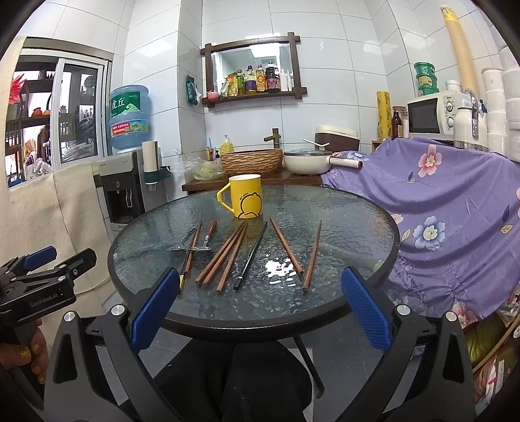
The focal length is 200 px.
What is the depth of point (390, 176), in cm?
80.9
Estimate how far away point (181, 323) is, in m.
0.200
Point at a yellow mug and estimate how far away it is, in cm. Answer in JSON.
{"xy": [246, 186], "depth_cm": 50.5}
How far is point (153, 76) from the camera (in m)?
0.977
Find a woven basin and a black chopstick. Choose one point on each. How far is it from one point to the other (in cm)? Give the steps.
Woven basin: at (262, 161), depth ≈ 108.5 cm
Black chopstick: at (239, 281), depth ≈ 27.5 cm
Offset in the image plane ≈ 37.1 cm
Depth offset = 108.5 − 27.5 = 81.0 cm
Straight-line distance = √(offset in the image plane² + depth offset²) = √(37.1² + 81.0²) = 89.1 cm
